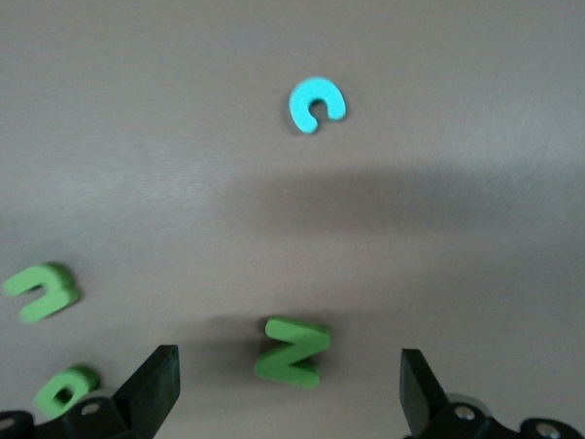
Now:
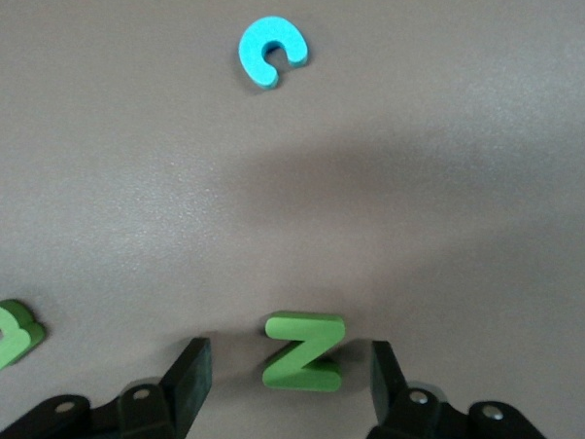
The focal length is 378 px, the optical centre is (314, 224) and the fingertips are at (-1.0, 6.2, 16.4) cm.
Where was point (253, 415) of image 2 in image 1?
[241, 396]
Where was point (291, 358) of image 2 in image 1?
[281, 356]
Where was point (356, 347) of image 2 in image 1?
[336, 353]
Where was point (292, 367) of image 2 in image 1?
[281, 363]
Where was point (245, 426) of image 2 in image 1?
[232, 405]
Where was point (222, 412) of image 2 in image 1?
[214, 391]
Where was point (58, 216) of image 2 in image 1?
[110, 203]
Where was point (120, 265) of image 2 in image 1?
[154, 252]
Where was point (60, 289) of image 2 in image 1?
[99, 262]
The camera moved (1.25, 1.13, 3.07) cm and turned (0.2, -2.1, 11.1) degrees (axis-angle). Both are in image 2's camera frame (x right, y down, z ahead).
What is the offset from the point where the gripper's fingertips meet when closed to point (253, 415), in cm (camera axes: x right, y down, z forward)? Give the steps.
Same point in image 1: (241, 396)
Lens distortion: small
Without the rotation = (241, 396) rotated by (-0.2, 2.1, -11.1) degrees = (289, 406)
Shift in x = 289 − 253 = 36 px
Pixels from centre = 289 − 314 = -25 px
Depth = (focal length × move right − pixels from centre × move ahead) / shift = (378 × 1.25 − (-25) × 3.07) / 36 = (472.5 − (-76.75)) / 36 = 549.25 / 36 = 15.3 cm
Right of the camera = (x − centre x) × depth / focal length = (253 − 314) × 15.3 / 378 = -2.5 cm
Down from the camera = (y − centre y) × depth / focal length = (415 − 224) × 15.3 / 378 = 7.7 cm
From the fingertips = (right, down, depth) − fingertips = (-2.5, 7.7, 15.3) − (-1.0, 6.2, 16.4) = (-1.5, 1.5, -1.1) cm
If I closed now, would that point be between the fingertips? maybe
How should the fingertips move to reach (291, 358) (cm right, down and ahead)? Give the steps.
Same point in image 1: (281, 356)
Lens distortion: small
Without the rotation = (281, 356) rotated by (-0.2, 2.1, -11.1) degrees = (321, 360)
Shift in x = 321 − 291 = 30 px
Pixels from centre = 321 − 314 = 7 px
Depth = (focal length × move right − pixels from centre × move ahead) / shift = (378 × 1.25 − 7 × 3.07) / 30 = (472.5 − 21.49) / 30 = 451.01 / 30 = 15.0 cm
Right of the camera = (x − centre x) × depth / focal length = (291 − 314) × 15.0 / 378 = -0.9 cm
Down from the camera = (y − centre y) × depth / focal length = (358 − 224) × 15.0 / 378 = 5.3 cm
From the fingertips = (right, down, depth) − fingertips = (-0.9, 5.3, 15.0) − (-1.0, 6.2, 16.4) = (0.1, -0.9, -1.4) cm
If I closed now, would that point be between the fingertips? yes
